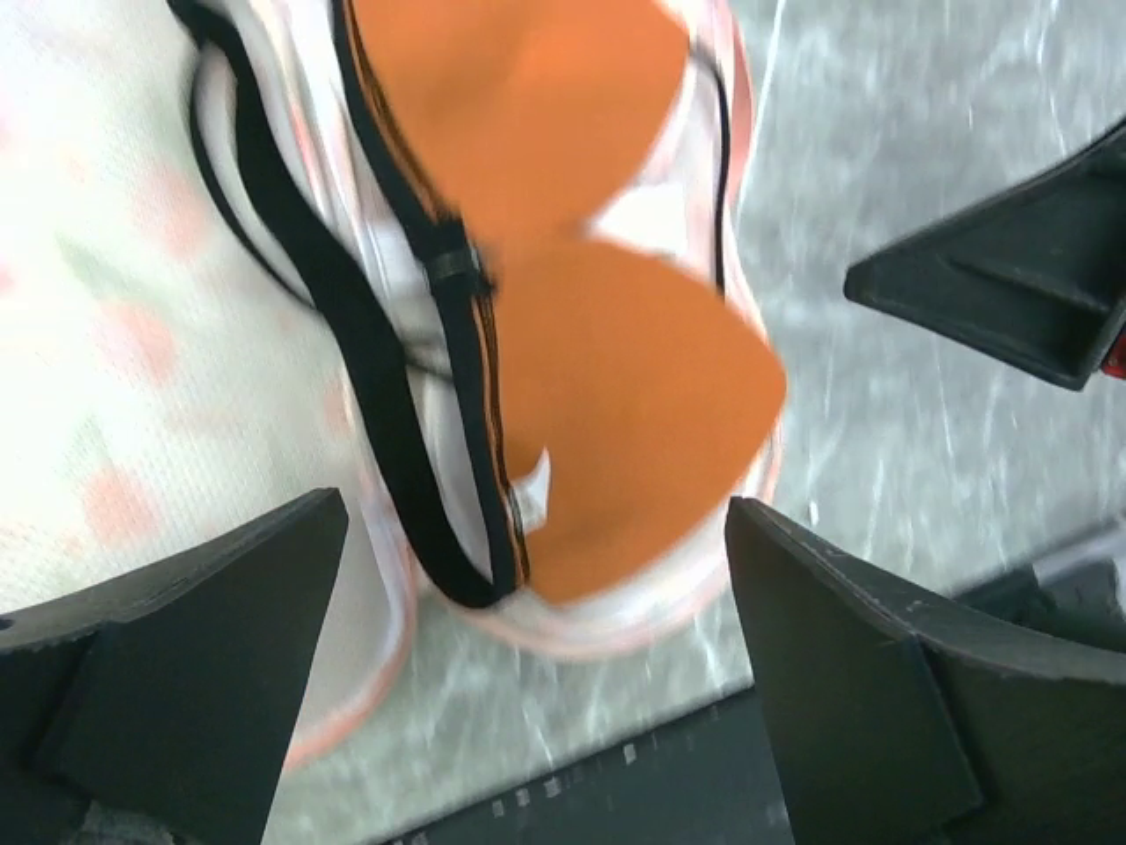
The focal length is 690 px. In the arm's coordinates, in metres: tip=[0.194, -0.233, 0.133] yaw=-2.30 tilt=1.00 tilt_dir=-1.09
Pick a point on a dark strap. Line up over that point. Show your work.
Dark strap: pixel (342, 294)
Spot straight below the gripper: (402, 482)
Error right in the picture ≈ -0.021 m
Error up in the picture ≈ 0.063 m
Picture right, in the arm's axes = (cos(yaw), sin(yaw)) = (cos(-2.30), sin(-2.30)) = (-0.666, -0.746)
Picture up, in the arm's axes = (-sin(yaw), cos(yaw)) = (0.746, -0.666)
Move = error right × picture right + error up × picture up = -0.021 × (-0.666, -0.746) + 0.063 × (0.746, -0.666) = (0.061, -0.026) m
Goal = tip + move = (0.194, -0.233) + (0.061, -0.026) = (0.255, -0.259) m
Length of the move = √(0.061² + (-0.026)²) = 0.066 m
Lined up already (within 0.02 m)? 0.066 ≥ 0.02, so no
